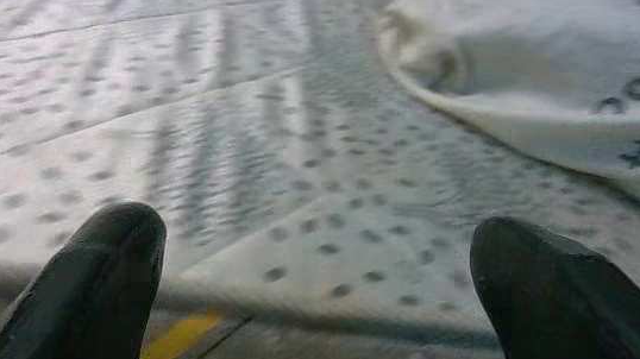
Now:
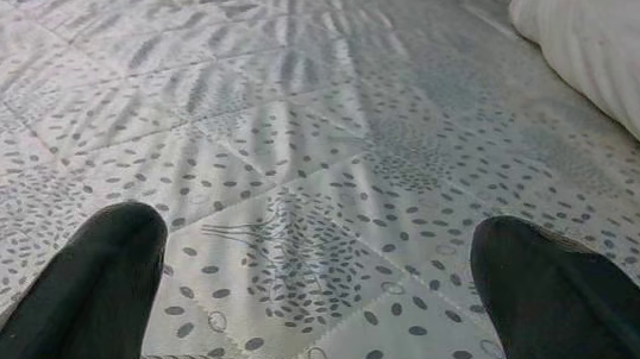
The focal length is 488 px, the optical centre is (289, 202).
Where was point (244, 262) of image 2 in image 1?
[143, 169]
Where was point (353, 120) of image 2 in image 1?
[294, 35]
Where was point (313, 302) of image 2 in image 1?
[216, 214]
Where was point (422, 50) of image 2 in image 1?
out of view
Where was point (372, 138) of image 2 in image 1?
[312, 54]
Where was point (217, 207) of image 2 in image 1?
[122, 111]
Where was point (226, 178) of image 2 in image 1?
[138, 83]
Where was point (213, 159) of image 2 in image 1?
[127, 63]
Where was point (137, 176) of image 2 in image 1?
[32, 74]
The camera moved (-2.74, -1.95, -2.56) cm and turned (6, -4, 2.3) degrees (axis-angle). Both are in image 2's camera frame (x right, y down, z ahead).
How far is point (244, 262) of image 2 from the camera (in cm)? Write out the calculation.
In image 1: (143, 169)
Lens distortion: small
Corrected for the turn = (143, 169) rotated by (-6, 4, -2.3) degrees = (179, 225)
Shift in x = 179 - 244 = -65 px
Pixels from centre = 179 - 289 = -110 px
Depth = (focal length · move right - pixels from centre · move ahead) / shift = (488 · (-2.74) - (-110) · (-2.56)) / (-65) = (-1337.12 - 281.6) / (-65) = -1618.72 / (-65) = 24.9 cm
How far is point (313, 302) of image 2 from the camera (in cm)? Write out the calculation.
In image 1: (216, 214)
Lens distortion: small
Corrected for the turn = (216, 214) rotated by (-6, 4, -2.3) degrees = (252, 267)
Shift in x = 252 - 313 = -61 px
Pixels from centre = 252 - 289 = -37 px
Depth = (focal length · move right - pixels from centre · move ahead) / shift = (488 · (-2.74) - (-37) · (-2.56)) / (-61) = (-1337.12 - 94.72) / (-61) = -1431.84 / (-61) = 23.5 cm
